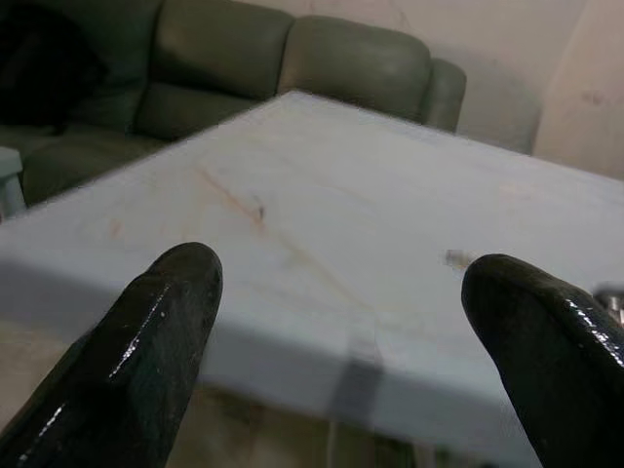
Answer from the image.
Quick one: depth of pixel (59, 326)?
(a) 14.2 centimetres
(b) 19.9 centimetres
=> b
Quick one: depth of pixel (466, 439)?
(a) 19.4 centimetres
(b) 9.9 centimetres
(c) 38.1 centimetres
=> a
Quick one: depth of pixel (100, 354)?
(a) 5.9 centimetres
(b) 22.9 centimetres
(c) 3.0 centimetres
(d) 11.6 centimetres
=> a
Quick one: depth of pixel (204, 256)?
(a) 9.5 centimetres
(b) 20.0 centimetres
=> a
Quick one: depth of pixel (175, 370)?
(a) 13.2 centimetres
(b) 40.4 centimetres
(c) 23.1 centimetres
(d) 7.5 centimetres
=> d
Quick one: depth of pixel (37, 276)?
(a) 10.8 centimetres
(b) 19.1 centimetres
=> b
